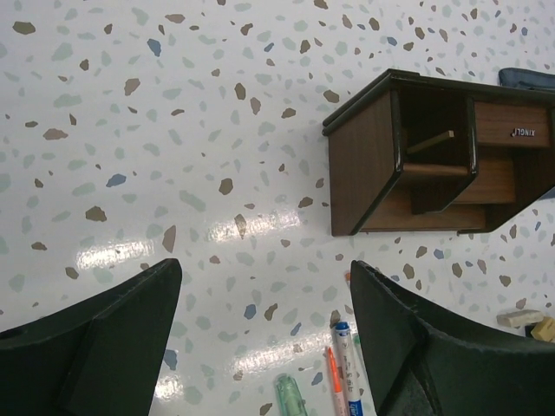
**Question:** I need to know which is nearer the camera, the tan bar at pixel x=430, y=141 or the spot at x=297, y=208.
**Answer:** the tan bar at pixel x=430, y=141

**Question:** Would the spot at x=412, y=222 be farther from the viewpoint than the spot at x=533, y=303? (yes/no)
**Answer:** no

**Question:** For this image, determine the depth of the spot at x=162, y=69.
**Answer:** approx. 0.367 m

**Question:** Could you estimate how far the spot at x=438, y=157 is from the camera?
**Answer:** approx. 0.328 m

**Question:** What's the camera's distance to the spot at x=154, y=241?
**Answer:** approx. 0.340 m

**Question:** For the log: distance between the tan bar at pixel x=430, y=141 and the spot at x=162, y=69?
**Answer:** approx. 0.293 m

